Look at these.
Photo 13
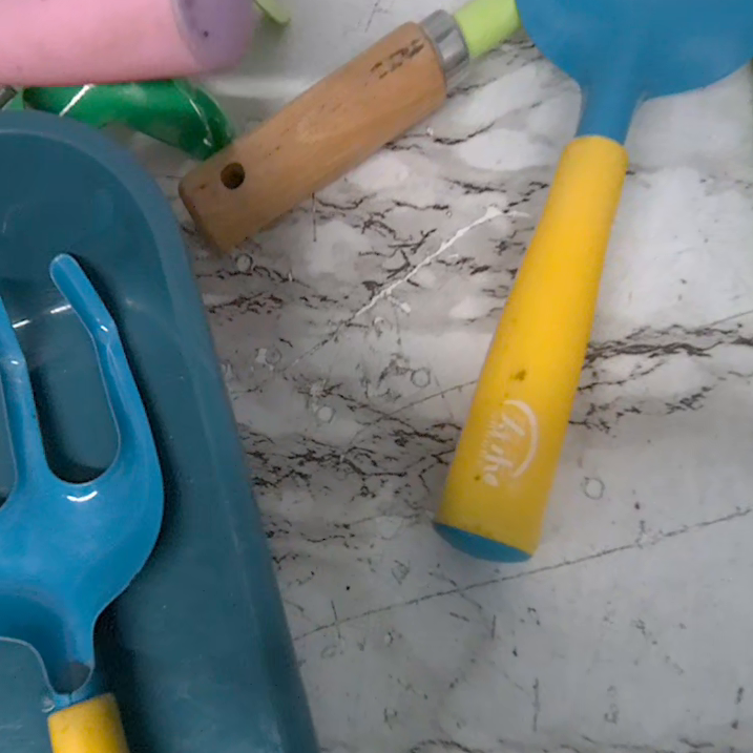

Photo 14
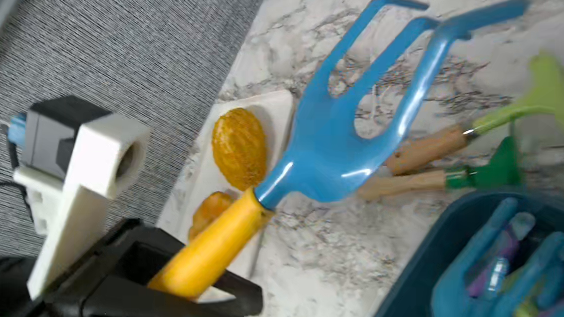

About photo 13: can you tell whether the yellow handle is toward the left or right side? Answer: right
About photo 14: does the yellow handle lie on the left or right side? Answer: left
